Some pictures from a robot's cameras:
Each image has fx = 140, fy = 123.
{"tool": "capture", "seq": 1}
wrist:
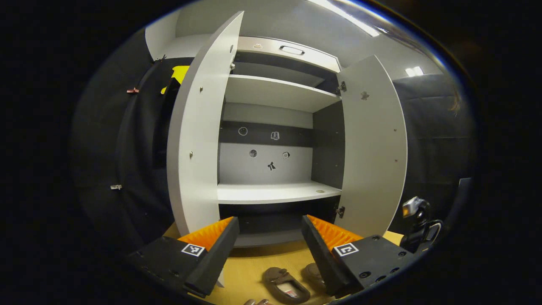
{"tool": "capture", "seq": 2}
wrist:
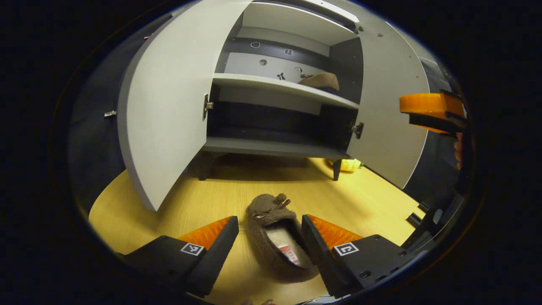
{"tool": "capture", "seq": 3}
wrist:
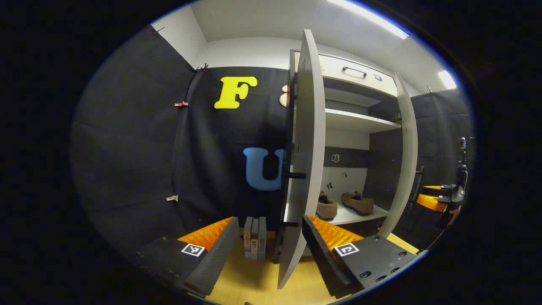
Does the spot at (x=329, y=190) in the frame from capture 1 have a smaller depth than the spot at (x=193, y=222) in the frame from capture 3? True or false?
True
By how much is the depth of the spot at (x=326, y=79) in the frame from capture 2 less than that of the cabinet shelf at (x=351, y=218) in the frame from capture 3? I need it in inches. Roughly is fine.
4 inches
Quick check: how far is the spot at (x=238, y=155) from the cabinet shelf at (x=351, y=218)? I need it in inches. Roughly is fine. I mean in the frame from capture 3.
31 inches
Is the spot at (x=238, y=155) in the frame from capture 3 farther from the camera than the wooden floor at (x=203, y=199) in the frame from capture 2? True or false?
True
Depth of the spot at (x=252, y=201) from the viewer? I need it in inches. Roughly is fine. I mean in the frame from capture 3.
37 inches
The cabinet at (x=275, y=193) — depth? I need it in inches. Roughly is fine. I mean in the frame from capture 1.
19 inches
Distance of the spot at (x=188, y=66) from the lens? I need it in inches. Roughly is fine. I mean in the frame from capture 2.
5 inches
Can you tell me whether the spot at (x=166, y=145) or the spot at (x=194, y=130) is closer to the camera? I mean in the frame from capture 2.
The spot at (x=166, y=145)
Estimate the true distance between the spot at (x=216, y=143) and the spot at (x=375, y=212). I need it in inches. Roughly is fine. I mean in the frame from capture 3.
42 inches
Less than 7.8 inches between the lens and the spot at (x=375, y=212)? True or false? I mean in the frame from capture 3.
False
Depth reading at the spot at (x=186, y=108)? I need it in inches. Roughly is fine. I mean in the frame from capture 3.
32 inches
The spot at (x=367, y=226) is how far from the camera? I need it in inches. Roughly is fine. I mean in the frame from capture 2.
10 inches
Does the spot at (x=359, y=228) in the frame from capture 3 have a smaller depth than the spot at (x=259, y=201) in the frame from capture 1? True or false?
False
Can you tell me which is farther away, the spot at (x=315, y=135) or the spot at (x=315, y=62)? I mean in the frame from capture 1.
The spot at (x=315, y=135)
